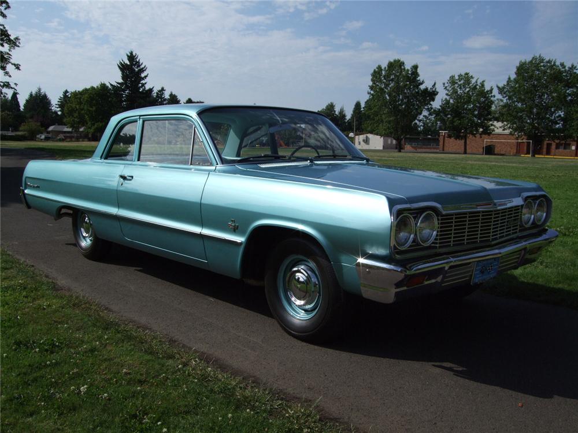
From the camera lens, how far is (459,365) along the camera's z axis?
3.21m

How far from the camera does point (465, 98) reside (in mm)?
70250

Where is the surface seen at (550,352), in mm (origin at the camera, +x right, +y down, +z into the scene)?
(1770, 921, 3432)

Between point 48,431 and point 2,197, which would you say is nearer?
point 48,431

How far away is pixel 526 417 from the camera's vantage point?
2623 millimetres

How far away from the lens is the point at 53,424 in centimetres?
242

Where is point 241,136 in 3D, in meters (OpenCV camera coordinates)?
(-0.41, -0.68, 4.31)

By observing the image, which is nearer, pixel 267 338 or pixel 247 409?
pixel 247 409

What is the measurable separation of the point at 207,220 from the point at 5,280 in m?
2.21

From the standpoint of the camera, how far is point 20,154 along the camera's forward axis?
27828 millimetres

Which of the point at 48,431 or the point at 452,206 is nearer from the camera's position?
the point at 48,431

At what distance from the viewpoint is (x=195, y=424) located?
7.98 feet

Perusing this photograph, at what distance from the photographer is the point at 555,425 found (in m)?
2.55

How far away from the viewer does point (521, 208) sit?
12.3 feet

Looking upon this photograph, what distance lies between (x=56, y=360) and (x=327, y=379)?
1.63 metres

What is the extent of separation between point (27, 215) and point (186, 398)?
7205 mm

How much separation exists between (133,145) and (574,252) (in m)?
5.18

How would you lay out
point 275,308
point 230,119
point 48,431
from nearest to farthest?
point 48,431 → point 275,308 → point 230,119

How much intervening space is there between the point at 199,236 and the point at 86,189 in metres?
1.97

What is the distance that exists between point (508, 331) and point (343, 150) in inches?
82.9

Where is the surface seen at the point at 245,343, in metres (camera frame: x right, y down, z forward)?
(-0.30, 0.88, 3.51)

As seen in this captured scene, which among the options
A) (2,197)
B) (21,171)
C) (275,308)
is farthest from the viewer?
(21,171)

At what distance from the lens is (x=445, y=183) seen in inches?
136
